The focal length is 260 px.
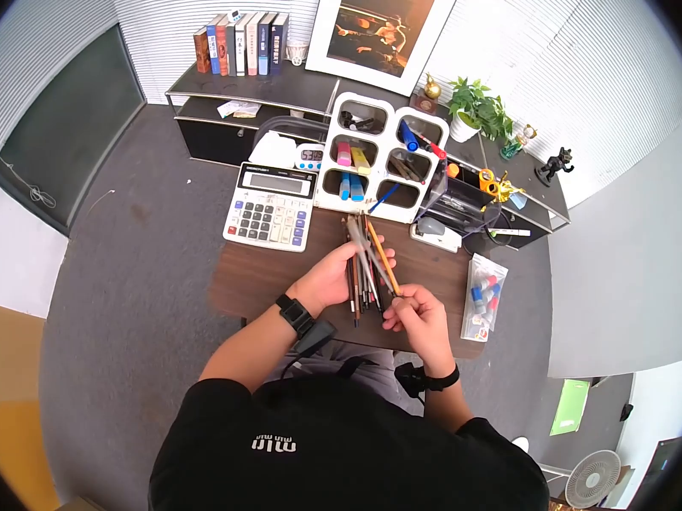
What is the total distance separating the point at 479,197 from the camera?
0.508 m

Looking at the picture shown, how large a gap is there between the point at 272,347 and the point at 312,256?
0.187m

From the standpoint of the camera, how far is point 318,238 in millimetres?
504

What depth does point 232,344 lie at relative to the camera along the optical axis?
35.4 cm

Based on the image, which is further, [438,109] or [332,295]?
[438,109]

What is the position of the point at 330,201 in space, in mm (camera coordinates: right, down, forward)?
(-21, -106, 504)

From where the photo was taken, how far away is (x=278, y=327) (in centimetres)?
38.3

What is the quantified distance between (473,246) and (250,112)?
1053 mm

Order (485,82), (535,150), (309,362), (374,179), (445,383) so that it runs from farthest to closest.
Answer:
(535,150) > (485,82) > (309,362) > (374,179) > (445,383)

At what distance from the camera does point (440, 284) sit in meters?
0.514

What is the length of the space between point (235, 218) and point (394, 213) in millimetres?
318

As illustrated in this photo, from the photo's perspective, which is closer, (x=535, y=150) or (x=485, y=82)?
(x=485, y=82)

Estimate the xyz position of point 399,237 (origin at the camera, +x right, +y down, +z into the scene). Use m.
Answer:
(0.124, -0.038, 0.547)

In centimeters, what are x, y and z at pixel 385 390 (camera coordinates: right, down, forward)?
(11.1, 33.1, 57.6)

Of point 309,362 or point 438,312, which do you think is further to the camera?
point 309,362

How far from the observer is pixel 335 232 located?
52.5 centimetres

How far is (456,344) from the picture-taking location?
1.693 ft

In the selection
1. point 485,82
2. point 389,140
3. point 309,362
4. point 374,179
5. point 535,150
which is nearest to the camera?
point 389,140

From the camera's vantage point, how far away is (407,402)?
0.587m

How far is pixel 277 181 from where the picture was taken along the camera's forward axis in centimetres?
49.8

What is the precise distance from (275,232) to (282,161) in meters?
0.167

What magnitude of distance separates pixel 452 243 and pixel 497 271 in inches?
5.34

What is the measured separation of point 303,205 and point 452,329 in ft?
1.327
